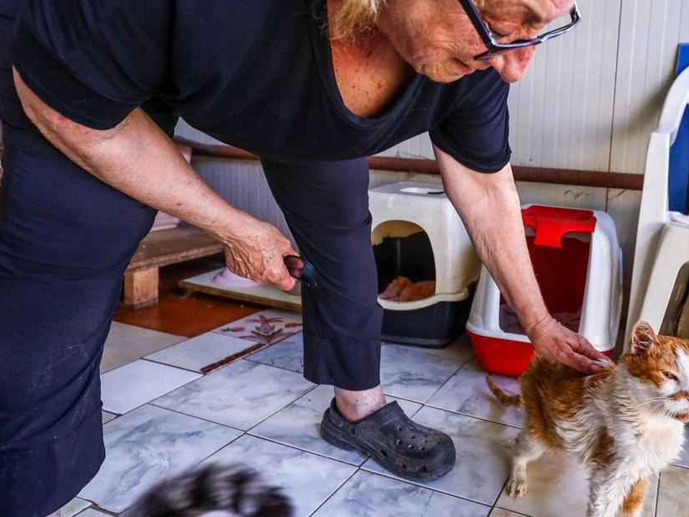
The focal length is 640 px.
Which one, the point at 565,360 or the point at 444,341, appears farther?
the point at 444,341

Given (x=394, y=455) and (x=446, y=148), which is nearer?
(x=446, y=148)

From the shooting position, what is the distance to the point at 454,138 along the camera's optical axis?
1080 millimetres

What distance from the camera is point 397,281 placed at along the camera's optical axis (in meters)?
2.16

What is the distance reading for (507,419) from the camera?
1.55m

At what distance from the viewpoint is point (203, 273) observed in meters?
2.79

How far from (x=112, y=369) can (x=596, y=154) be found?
1.60 m

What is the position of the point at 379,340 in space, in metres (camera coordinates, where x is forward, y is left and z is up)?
(1.38, -0.08, -0.18)

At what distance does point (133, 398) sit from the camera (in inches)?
66.0

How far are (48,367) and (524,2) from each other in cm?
79

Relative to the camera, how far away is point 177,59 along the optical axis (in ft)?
2.37

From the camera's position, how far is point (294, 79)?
30.6 inches

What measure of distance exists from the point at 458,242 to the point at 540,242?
0.27 metres

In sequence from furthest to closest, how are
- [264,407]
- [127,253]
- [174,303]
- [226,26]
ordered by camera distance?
[174,303], [264,407], [127,253], [226,26]

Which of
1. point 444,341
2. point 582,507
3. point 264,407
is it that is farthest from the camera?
point 444,341

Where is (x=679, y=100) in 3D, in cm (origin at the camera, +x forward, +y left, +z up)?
(178, -95, 45)

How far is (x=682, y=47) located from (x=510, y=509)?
55.9 inches

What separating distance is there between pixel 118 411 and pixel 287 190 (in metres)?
0.76

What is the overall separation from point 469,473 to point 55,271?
2.90ft

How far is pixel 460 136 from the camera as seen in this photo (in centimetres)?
106

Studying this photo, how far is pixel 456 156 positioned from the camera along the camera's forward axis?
1.11 meters

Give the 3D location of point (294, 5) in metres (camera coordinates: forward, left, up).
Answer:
(0.73, 0.06, 0.29)

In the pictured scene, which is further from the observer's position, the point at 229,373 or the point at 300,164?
the point at 229,373
